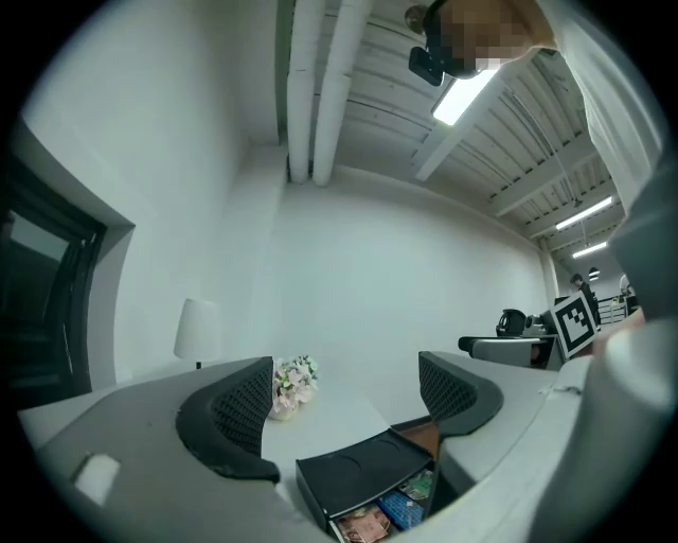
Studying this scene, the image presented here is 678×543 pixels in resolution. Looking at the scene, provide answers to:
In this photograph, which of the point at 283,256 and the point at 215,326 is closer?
the point at 215,326

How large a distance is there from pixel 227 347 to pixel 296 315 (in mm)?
512

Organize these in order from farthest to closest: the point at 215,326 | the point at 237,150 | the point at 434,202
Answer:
the point at 434,202 → the point at 237,150 → the point at 215,326

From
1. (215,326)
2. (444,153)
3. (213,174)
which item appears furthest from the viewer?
(444,153)

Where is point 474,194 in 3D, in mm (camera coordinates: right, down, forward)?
(2020, -1178, 1866)

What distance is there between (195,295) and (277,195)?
36.03 inches

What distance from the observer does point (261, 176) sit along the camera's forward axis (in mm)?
1118

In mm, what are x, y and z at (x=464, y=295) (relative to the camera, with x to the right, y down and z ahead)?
(1328, 249, 1459)

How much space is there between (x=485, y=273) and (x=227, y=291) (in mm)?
2647

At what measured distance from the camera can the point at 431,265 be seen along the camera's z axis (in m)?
1.448

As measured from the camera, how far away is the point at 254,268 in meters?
0.963

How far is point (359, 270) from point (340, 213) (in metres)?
0.549

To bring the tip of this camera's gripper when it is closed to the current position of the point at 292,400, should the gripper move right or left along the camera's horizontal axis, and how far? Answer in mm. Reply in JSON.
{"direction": "left", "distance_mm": 150}

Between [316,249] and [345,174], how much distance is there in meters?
0.891

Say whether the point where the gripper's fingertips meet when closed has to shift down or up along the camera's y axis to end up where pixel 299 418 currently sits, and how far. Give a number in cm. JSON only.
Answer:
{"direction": "down", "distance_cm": 44.2}

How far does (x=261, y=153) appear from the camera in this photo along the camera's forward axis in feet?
3.825

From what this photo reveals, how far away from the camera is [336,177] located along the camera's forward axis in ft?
4.855

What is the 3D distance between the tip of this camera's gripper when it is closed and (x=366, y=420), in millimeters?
561

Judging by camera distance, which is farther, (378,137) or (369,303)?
(378,137)

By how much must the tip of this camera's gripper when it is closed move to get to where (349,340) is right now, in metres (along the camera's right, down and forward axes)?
(0.055, 0.472, 1.052)

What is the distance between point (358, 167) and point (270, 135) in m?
0.893

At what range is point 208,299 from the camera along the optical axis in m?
0.850

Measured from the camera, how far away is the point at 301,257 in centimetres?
123.7

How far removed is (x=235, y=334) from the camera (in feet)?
2.763

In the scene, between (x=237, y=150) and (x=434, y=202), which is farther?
(x=434, y=202)

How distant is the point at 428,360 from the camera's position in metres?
0.077

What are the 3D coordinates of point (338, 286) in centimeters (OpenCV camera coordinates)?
(-1.8, 11.5, 124.0)
